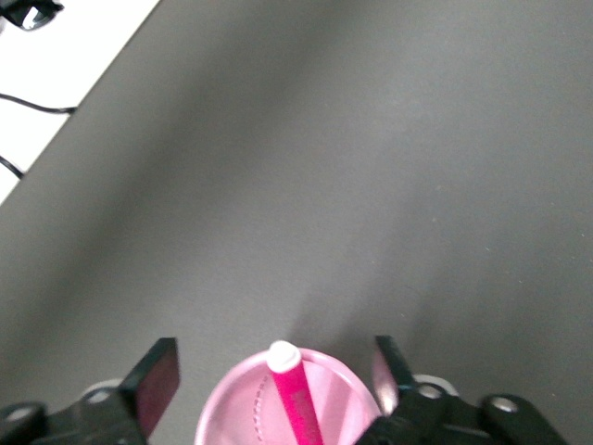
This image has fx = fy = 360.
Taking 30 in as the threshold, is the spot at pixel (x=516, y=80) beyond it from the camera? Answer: No.
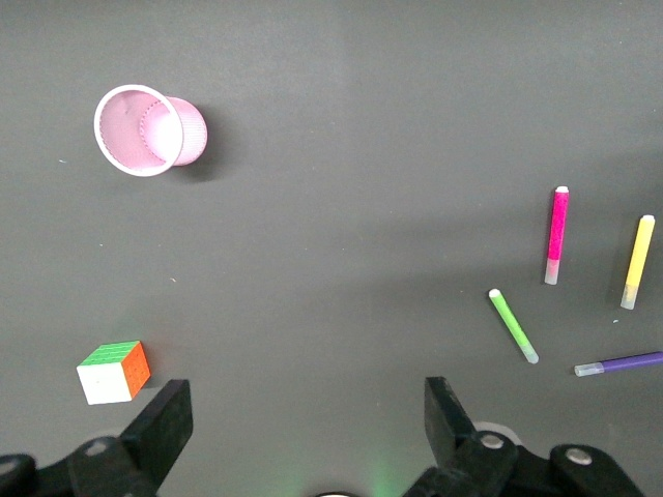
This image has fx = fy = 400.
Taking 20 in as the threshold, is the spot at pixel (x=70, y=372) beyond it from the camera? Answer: Yes.
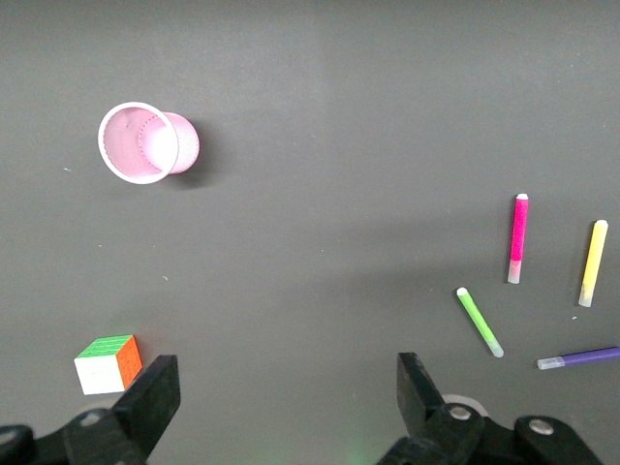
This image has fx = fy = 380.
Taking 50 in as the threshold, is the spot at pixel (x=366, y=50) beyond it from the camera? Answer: No.
